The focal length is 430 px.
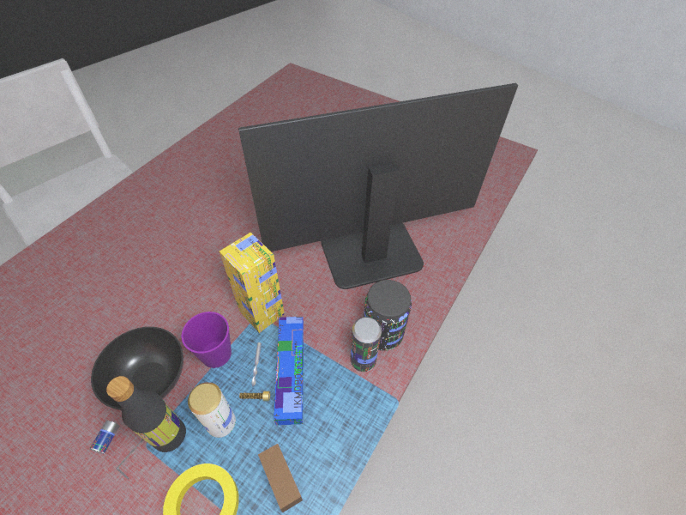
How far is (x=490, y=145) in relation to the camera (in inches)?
34.15

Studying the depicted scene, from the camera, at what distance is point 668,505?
1393 millimetres

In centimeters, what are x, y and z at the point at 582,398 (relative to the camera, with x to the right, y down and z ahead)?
(90.5, 53.2, 160.7)

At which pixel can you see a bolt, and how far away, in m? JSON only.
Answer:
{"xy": [255, 396], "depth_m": 0.804}

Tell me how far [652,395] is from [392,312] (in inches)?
56.71

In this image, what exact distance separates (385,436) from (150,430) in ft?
3.372

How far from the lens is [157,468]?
73.9 cm

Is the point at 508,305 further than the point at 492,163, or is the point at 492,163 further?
the point at 508,305

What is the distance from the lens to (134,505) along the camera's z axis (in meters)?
0.704

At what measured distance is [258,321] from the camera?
870 mm

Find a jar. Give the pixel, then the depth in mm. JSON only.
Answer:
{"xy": [388, 311], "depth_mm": 778}

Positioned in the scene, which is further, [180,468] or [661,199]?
[661,199]

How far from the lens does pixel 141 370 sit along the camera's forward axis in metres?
0.844

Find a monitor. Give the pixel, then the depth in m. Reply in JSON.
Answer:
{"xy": [361, 173], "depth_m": 0.822}

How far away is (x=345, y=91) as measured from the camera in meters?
1.485

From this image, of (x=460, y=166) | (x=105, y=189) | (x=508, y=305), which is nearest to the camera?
(x=460, y=166)

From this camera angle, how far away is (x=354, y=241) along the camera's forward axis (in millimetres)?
1050

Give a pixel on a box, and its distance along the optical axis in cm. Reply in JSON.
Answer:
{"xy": [289, 372], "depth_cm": 81.4}

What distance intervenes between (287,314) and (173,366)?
0.816ft

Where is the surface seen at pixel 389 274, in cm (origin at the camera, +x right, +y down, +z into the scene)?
(10.9, 3.9, 99.1)

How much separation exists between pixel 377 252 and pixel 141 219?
618 millimetres
